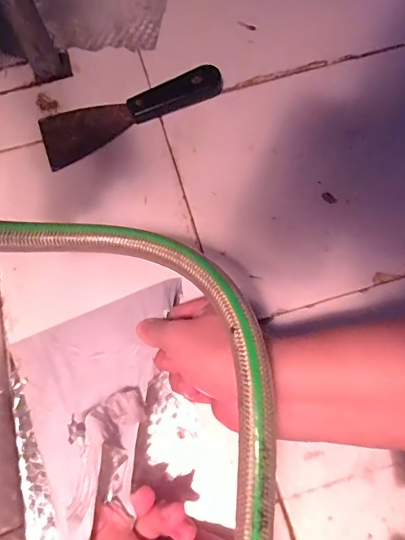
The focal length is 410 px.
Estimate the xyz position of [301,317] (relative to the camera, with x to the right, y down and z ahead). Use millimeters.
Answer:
(84, 40, 353)

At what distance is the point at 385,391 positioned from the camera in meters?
0.219

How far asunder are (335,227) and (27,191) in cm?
30.1

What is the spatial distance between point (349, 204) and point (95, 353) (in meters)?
0.267

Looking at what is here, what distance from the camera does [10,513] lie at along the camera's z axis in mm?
302

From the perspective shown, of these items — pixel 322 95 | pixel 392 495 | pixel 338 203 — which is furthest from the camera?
pixel 322 95

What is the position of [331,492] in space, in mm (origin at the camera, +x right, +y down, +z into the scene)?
(96, 166, 308)

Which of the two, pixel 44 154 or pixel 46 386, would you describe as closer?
pixel 46 386

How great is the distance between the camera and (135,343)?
328 mm

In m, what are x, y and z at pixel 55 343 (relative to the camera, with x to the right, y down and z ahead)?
(-0.124, 0.061, 0.348)

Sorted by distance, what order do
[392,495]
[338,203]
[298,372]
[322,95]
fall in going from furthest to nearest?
[322,95]
[338,203]
[392,495]
[298,372]

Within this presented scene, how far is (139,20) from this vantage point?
48.7cm

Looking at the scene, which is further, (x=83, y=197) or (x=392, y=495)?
(x=83, y=197)

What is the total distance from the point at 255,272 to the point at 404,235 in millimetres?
143

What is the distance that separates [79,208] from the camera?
1.319ft

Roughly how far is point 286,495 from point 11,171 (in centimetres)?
38.8

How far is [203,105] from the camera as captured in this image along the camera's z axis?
1.430 feet

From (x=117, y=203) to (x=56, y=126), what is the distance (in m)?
0.118

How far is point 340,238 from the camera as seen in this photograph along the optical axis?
38.2 centimetres

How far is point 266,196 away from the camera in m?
0.398

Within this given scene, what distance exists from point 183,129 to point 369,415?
323 mm

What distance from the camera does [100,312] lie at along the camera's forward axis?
35.7 cm

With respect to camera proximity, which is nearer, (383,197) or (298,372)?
(298,372)
